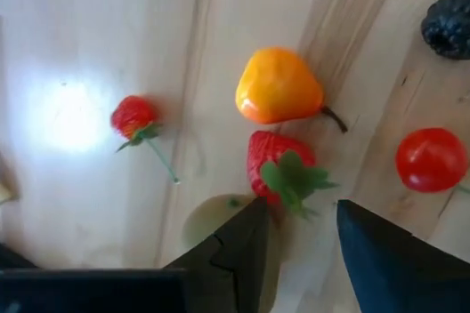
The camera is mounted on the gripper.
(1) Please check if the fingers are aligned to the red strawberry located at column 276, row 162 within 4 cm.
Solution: yes
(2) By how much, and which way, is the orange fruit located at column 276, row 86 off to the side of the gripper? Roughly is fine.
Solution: left by 0.01 m
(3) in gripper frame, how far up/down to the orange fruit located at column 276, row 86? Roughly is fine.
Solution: up by 0.04 m
